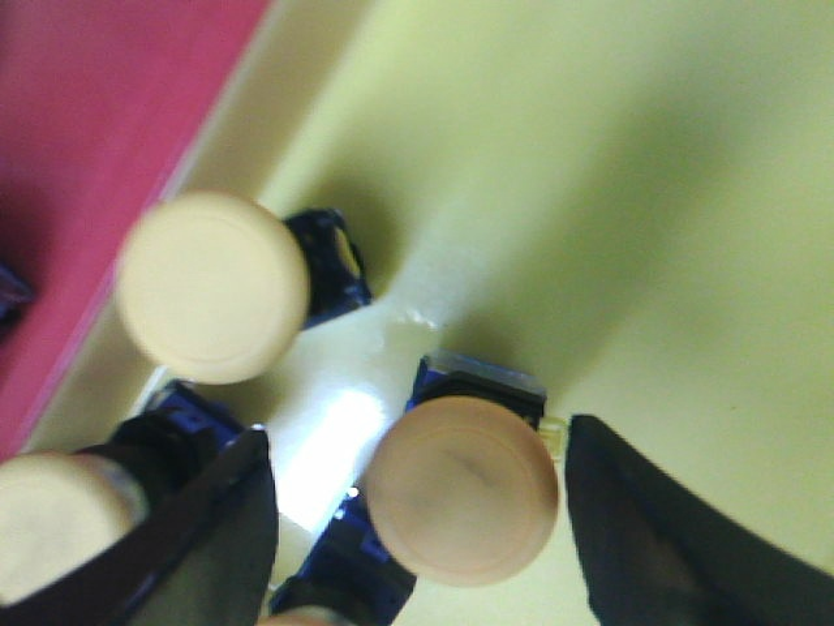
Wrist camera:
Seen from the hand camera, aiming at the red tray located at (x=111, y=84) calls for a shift up.
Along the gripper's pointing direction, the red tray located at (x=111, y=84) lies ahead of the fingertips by 11.7 centimeters.
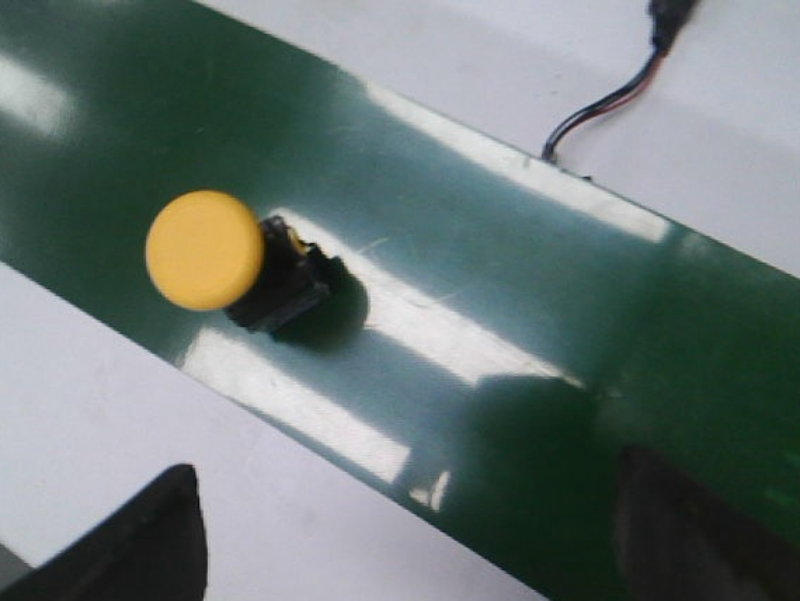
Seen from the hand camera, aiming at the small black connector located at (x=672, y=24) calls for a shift up.
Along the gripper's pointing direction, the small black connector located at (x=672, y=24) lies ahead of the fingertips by 25.9 centimeters.
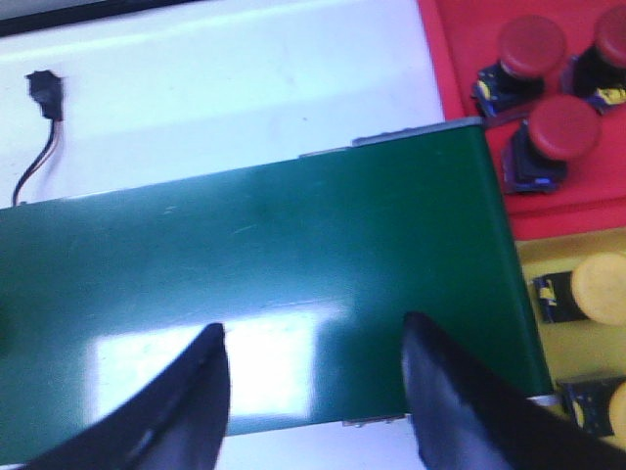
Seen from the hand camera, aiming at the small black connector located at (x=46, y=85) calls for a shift up.
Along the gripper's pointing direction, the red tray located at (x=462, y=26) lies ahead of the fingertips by 30.3 centimeters.
